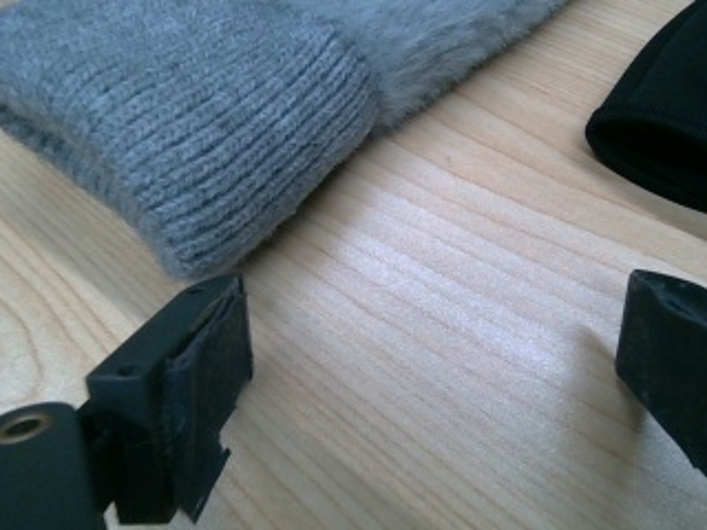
(1) hey which is further back, the ribbed cuff located at (180, 133) or the point at (469, 62)
Solution: point at (469, 62)
(2) Tell me the distance from the viewpoint to the point at (655, 285). In cm, please. Digits only.
Solution: 8
